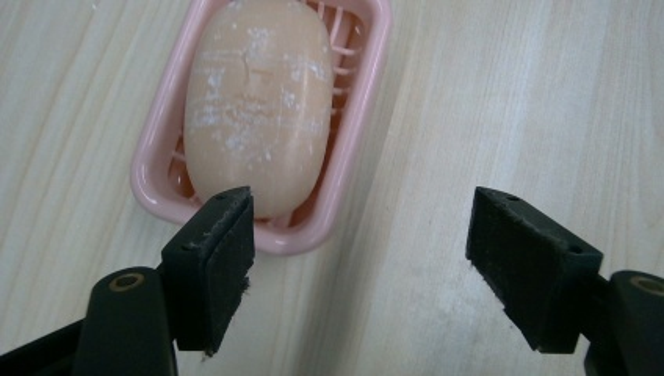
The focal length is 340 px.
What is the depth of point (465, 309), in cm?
15.7
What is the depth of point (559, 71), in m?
0.169
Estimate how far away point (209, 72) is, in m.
0.128
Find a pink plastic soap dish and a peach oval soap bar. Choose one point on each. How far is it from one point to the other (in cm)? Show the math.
Pink plastic soap dish: pixel (356, 19), depth ≈ 15.6 cm
Peach oval soap bar: pixel (259, 94), depth ≈ 12.5 cm
Difference across the image ≈ 5.8 cm
Depth difference = 15.6 − 12.5 = 3.1 cm
Straight-line distance = √(difference across the image² + depth difference²) = √(5.8² + 3.1²) = 6.6 cm
